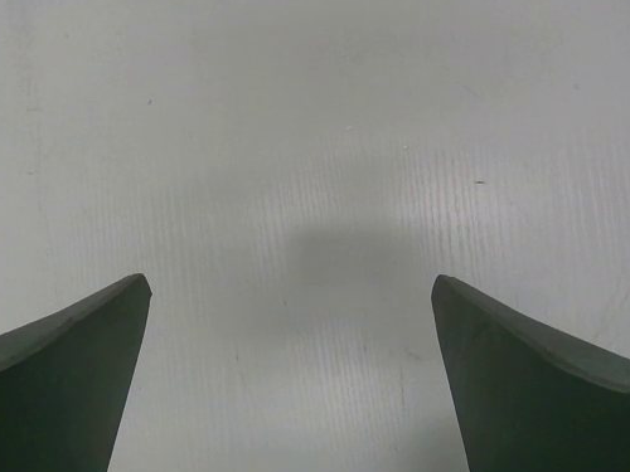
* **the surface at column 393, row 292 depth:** 0.303 metres
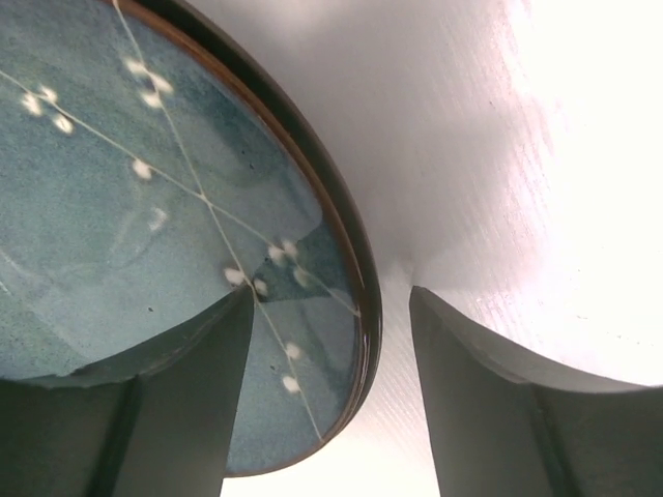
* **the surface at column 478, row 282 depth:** 0.147 metres
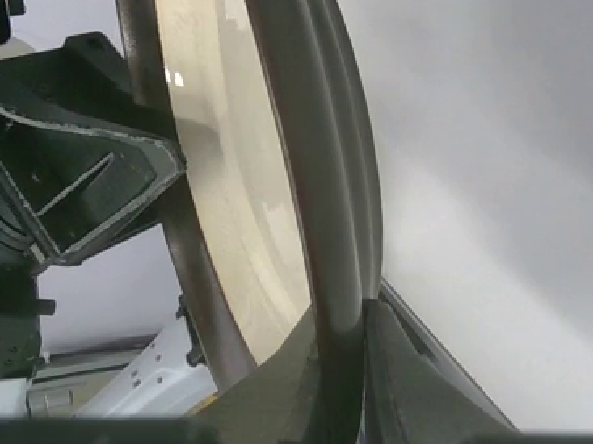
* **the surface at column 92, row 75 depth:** 0.312 metres
